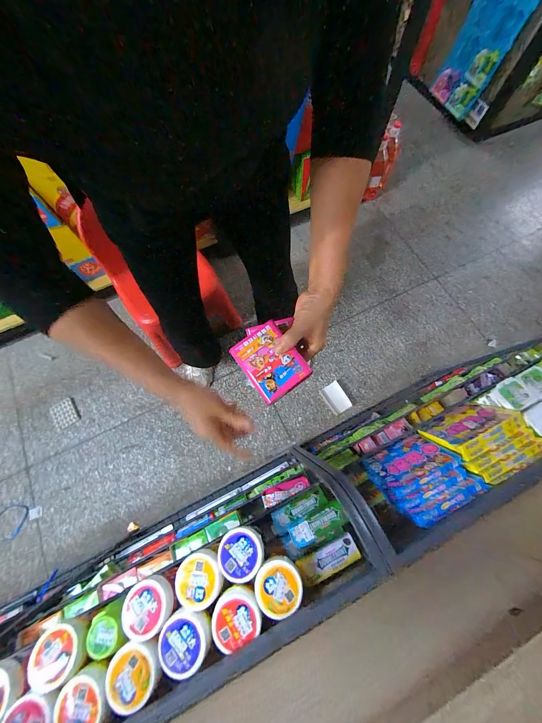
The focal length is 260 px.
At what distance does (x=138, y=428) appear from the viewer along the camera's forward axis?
1089 mm

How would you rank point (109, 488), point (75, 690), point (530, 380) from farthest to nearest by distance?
1. point (109, 488)
2. point (530, 380)
3. point (75, 690)

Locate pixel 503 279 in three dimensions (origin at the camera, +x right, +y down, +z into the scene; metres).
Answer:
(1.162, -0.408, 1.297)

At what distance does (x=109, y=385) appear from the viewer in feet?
3.75

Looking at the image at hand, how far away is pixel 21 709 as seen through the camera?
27.4 centimetres

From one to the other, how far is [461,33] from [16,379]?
280.3 centimetres

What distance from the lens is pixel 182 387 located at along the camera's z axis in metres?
0.36

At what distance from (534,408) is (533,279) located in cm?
136.4

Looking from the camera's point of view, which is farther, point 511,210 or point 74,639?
point 511,210

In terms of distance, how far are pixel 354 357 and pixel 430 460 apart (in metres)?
0.84

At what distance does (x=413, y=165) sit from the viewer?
5.011 feet

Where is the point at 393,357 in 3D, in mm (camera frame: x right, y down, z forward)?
(554, -17, 1171)

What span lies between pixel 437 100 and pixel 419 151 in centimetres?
28.7

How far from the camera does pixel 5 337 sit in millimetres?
1214

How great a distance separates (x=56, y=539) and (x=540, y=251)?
252.4cm

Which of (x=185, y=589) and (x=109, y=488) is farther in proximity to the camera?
(x=109, y=488)

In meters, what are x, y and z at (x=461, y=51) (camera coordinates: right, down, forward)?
(1.018, -1.655, 1.387)

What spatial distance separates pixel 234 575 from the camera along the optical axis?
0.30 m

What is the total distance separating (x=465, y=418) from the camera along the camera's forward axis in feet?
1.31

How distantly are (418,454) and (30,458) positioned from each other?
1411mm

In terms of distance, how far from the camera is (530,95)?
1424mm

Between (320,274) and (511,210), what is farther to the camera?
(511,210)

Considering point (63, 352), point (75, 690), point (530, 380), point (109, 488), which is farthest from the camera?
point (63, 352)
